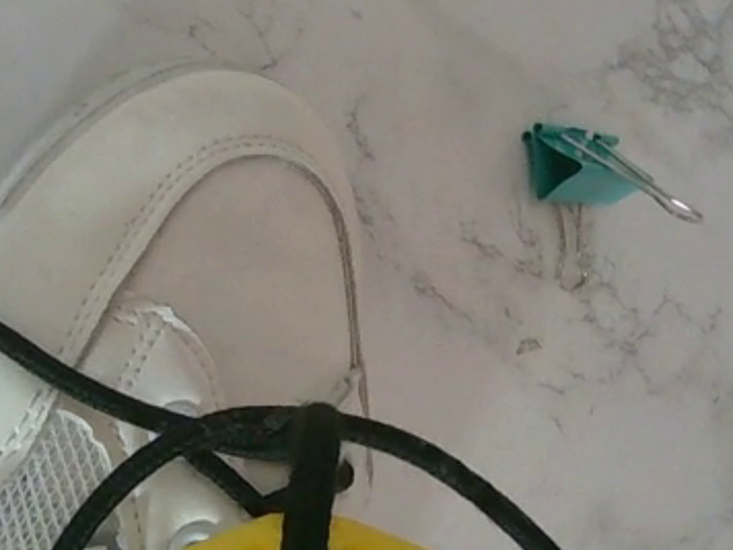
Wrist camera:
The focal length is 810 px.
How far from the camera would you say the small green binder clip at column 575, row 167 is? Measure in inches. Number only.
11.5

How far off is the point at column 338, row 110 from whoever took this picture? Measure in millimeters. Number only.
230

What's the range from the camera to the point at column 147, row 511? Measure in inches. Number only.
4.8

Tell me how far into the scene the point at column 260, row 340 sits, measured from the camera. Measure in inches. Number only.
5.8

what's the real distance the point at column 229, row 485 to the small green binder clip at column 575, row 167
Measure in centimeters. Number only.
20.0

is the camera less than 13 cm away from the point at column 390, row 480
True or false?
False

